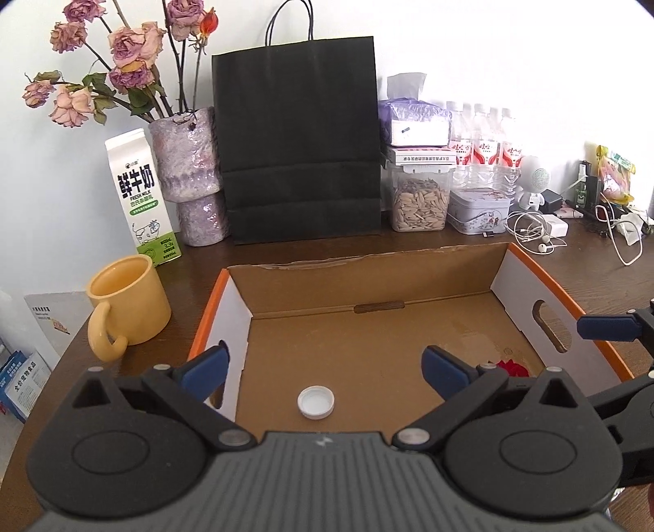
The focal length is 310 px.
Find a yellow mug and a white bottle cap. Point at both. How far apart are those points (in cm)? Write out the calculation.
Yellow mug: at (128, 298), depth: about 28.4 cm
White bottle cap: at (314, 400), depth: about 23.8 cm
Gap in the image plane: about 22.1 cm
Depth gap = 28.4 - 23.8 = 4.6 cm
Total distance = sqrt(gap in the image plane^2 + depth gap^2) = sqrt(22.1^2 + 4.6^2) = 22.6 cm
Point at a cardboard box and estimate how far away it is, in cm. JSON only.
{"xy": [348, 325], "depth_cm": 32.4}
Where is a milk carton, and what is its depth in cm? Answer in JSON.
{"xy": [128, 150], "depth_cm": 37.8}
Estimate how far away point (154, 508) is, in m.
0.034
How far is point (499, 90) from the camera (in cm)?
46.5
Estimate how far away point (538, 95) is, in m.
0.459
